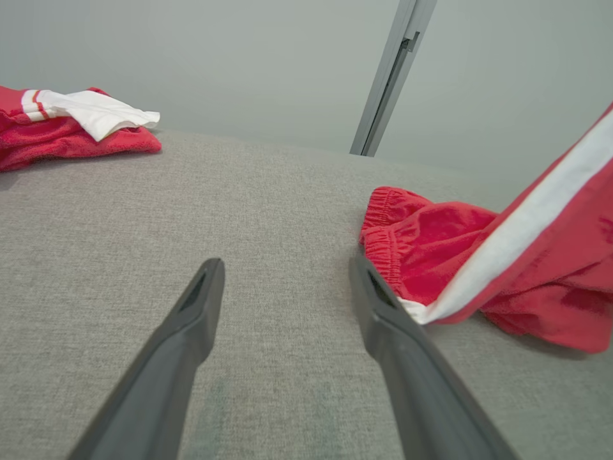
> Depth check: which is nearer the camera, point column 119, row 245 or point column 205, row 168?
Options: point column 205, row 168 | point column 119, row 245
point column 119, row 245
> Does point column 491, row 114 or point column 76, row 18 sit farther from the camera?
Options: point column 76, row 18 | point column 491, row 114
point column 491, row 114
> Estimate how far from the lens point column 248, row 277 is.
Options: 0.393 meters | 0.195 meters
0.195 meters
